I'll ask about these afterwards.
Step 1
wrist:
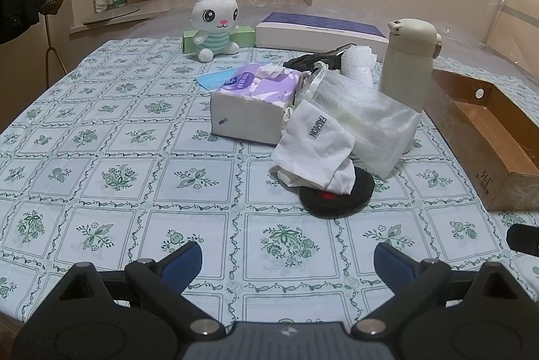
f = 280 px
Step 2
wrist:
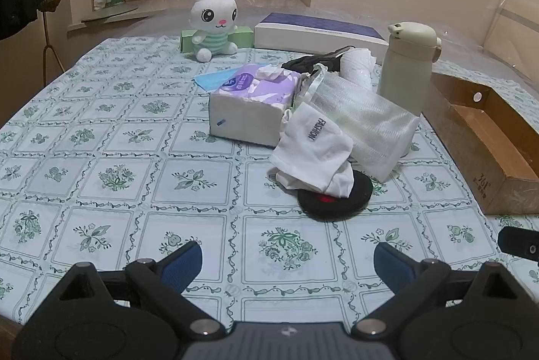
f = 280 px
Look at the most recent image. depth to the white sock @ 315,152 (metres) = 0.307
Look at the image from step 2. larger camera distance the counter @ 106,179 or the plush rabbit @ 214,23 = plush rabbit
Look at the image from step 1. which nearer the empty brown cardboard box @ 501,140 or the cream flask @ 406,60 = cream flask
